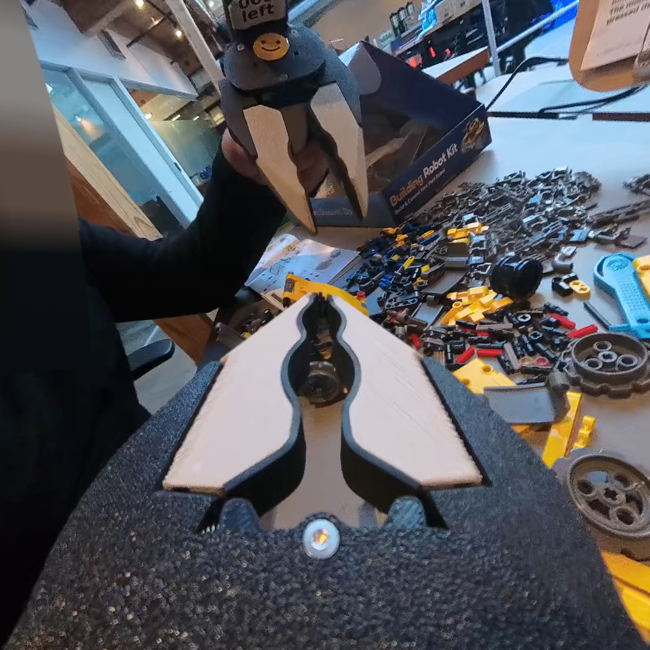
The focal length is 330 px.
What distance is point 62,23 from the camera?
3.814 metres

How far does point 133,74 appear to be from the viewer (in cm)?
487.8

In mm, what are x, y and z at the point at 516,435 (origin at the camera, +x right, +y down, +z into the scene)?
(44, 25, 74)

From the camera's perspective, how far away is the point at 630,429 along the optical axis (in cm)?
15.4

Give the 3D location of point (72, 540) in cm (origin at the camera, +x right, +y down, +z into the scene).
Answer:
(-4.2, 3.6, 5.4)

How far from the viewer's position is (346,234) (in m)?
0.525

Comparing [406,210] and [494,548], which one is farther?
[406,210]

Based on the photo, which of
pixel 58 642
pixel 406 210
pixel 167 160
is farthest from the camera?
pixel 167 160

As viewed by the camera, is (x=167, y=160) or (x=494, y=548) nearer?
(x=494, y=548)

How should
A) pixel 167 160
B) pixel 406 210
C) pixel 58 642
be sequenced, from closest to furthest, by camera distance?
1. pixel 58 642
2. pixel 406 210
3. pixel 167 160

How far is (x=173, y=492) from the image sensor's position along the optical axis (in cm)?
6.2

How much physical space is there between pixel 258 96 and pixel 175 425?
24.5 cm

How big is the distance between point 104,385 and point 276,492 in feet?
1.217

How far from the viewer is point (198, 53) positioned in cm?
433.0

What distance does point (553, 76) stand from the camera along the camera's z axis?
619 mm

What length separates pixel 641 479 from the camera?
12.9 cm

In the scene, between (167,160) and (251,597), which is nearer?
(251,597)

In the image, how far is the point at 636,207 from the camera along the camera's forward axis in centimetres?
25.5

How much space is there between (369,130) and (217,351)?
38.1 centimetres

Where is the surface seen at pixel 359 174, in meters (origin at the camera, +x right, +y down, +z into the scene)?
(0.023, -0.100, 0.217)

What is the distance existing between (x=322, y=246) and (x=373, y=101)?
0.194m

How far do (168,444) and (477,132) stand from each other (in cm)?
57.2

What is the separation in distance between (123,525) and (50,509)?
0.315 metres
